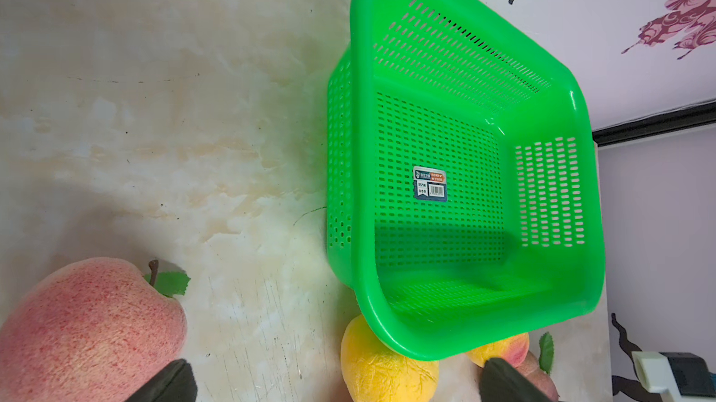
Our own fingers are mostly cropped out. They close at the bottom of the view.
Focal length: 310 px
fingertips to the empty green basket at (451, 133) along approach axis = 0.31 m.
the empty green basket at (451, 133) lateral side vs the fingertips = Right.
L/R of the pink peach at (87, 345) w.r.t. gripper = Left.
